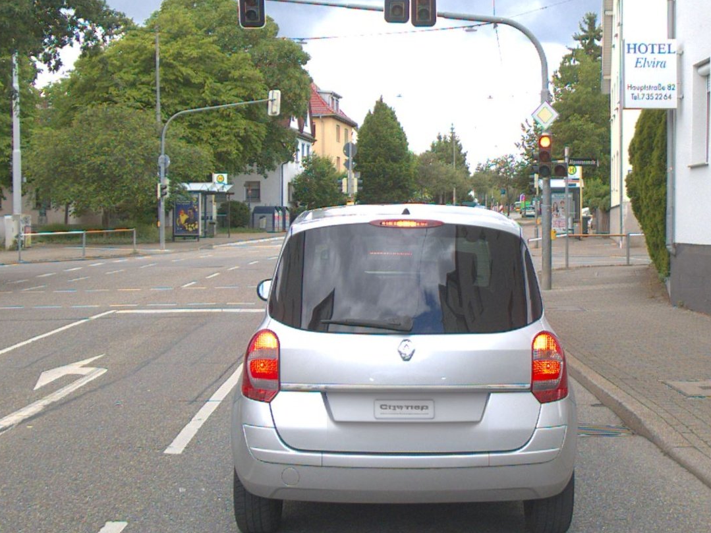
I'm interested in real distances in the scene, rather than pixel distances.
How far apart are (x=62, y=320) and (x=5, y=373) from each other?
18.4ft

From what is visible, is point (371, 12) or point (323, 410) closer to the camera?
point (323, 410)

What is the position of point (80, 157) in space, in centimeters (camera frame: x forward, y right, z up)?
(5010, -1279, 488)

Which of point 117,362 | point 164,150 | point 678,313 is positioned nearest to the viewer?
point 117,362

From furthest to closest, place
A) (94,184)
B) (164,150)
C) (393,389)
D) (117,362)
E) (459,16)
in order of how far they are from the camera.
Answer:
(94,184) > (164,150) > (459,16) > (117,362) > (393,389)

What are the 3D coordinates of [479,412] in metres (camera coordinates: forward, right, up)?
(4.77, 0.56, -0.62)

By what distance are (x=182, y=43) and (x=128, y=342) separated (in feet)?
175

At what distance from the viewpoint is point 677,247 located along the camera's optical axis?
16.2m

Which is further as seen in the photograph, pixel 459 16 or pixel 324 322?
pixel 459 16

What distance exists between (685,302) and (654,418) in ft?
28.6

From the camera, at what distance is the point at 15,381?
10351 millimetres

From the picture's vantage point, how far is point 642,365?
10.2 m

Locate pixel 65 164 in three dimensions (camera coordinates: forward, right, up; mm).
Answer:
(50253, -13476, 4564)

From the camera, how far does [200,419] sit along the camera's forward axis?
8.14 meters

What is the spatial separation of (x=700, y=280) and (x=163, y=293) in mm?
11050

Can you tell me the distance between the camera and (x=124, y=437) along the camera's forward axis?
7.50 metres

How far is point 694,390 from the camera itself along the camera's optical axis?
8.69 m

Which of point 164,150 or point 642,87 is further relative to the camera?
point 164,150

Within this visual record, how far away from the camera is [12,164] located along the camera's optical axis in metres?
56.7

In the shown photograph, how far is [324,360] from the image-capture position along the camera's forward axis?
4.79m

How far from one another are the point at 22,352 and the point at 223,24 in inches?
2307

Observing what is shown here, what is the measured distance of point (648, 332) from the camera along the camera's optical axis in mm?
12776

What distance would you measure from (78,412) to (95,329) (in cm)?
646
